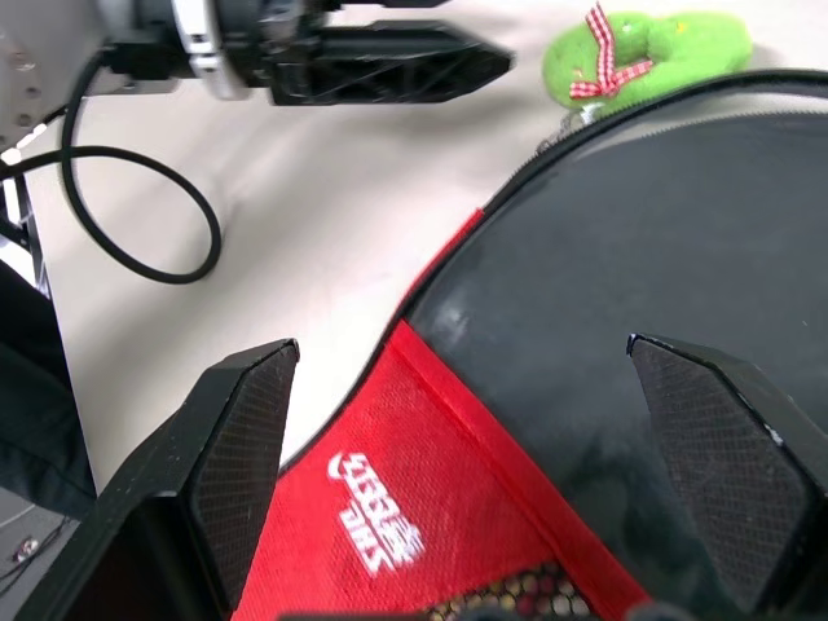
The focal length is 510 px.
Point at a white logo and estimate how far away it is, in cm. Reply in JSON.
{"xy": [386, 540], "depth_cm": 14.1}
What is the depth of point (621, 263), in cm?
17.2
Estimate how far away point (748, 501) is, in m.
0.07
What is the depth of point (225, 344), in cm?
24.5
